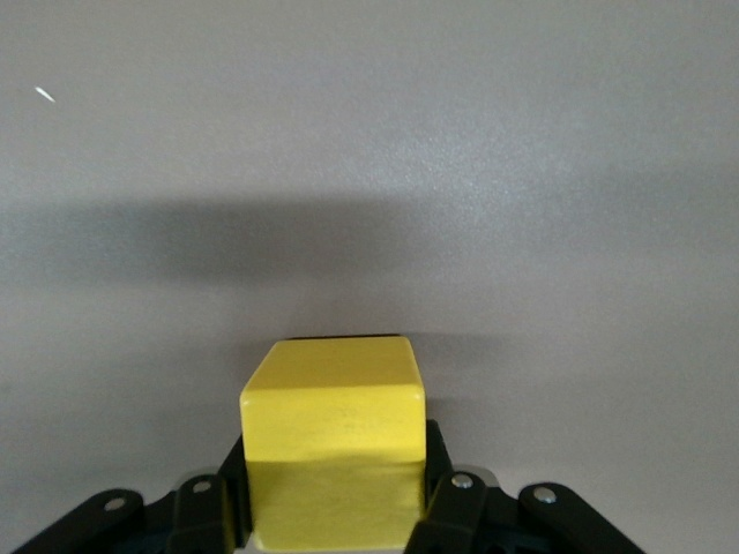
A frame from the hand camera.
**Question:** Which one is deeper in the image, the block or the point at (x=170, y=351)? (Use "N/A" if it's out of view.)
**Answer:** the point at (x=170, y=351)

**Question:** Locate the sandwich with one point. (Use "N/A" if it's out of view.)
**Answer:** N/A

